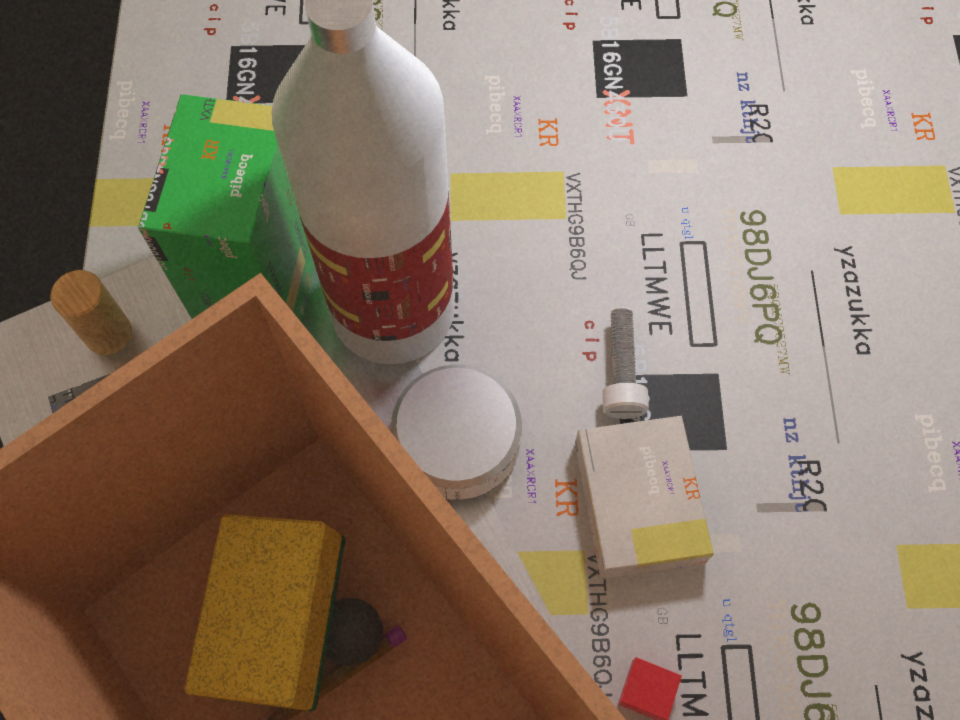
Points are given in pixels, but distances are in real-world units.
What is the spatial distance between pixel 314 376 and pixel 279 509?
0.668ft

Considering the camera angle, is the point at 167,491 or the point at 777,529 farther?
the point at 777,529

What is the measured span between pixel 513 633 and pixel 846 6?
620 mm

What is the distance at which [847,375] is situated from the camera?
742 mm

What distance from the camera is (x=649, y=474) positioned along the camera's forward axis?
0.685 metres

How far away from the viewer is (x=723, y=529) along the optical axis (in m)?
0.700

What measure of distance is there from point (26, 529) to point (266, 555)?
0.132 meters

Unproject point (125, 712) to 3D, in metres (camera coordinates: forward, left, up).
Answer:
(0.596, 0.197, -0.196)

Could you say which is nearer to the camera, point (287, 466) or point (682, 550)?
point (682, 550)

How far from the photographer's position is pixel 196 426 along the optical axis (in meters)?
0.584

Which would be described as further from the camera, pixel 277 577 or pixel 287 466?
pixel 287 466

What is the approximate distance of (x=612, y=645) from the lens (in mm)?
671

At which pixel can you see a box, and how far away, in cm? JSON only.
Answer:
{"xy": [225, 207], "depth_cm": 61.3}

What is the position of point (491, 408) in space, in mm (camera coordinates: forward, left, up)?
(694, -7, -31)

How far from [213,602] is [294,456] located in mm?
129

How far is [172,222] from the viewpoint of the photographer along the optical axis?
23.97 inches

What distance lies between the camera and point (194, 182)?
2.032ft

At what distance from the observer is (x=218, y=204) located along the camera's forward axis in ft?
2.013

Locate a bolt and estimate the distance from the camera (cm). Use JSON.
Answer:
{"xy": [624, 385], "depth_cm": 70.7}
